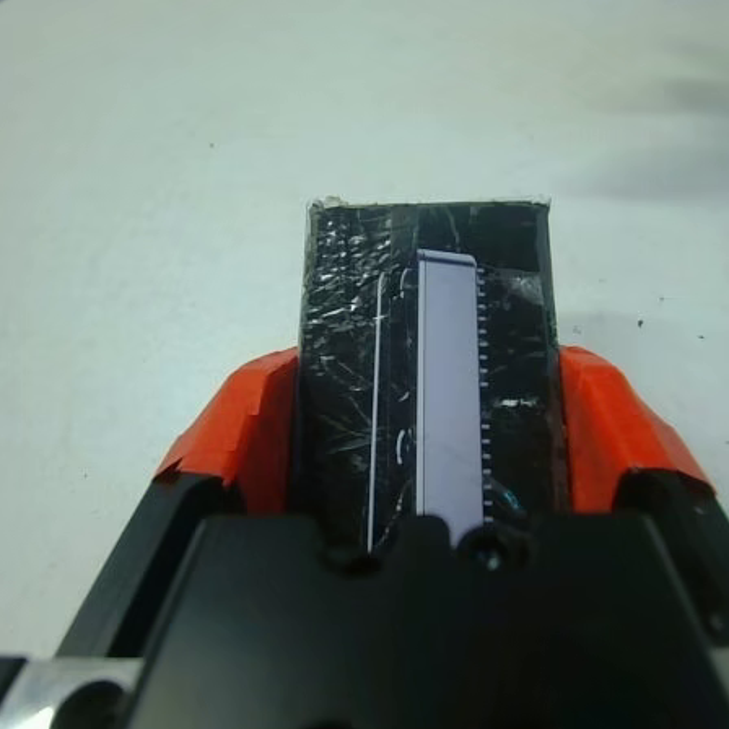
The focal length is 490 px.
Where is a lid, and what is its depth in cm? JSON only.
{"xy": [425, 308], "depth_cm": 11.4}
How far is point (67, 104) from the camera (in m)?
0.257
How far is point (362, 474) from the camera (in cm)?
10.1
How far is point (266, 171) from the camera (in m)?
0.211
